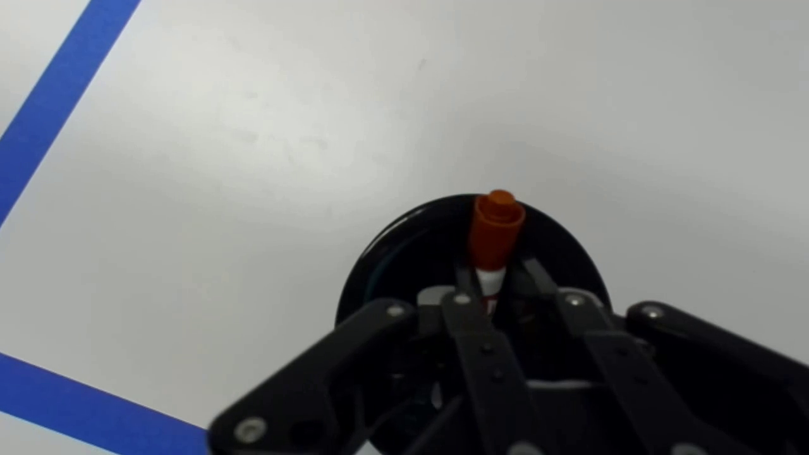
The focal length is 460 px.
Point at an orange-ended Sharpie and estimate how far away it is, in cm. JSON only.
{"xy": [495, 242], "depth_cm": 15.5}
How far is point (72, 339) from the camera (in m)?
0.233
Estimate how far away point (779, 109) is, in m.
0.302
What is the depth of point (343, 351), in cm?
10.3
